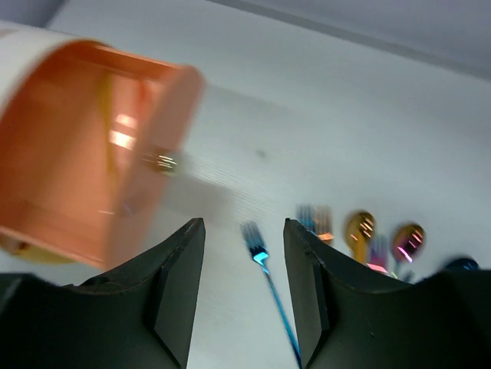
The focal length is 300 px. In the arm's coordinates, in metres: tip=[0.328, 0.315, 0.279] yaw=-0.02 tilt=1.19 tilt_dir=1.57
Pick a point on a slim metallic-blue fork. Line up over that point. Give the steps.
Slim metallic-blue fork: pixel (257, 250)
Going straight down, the gripper lands at: (254, 264)
Error right in the picture: about 0.004 m
Error up in the picture: about 0.018 m
Picture right, in the arm's axes = (cos(yaw), sin(yaw)) = (cos(-0.02), sin(-0.02)) = (1.000, -0.020)
Picture up, in the arm's axes = (-sin(yaw), cos(yaw)) = (0.020, 1.000)
Move = error right * picture right + error up * picture up = 0.004 * (1.000, -0.020) + 0.018 * (0.020, 1.000) = (0.004, 0.018) m
Target = tip + move = (0.328, 0.315) + (0.004, 0.018) = (0.332, 0.333) m
Distance to move = sqrt(0.004^2 + 0.018^2) = 0.018 m
Lined up to begin with (within 0.02 m)? 0.018 < 0.02, so yes
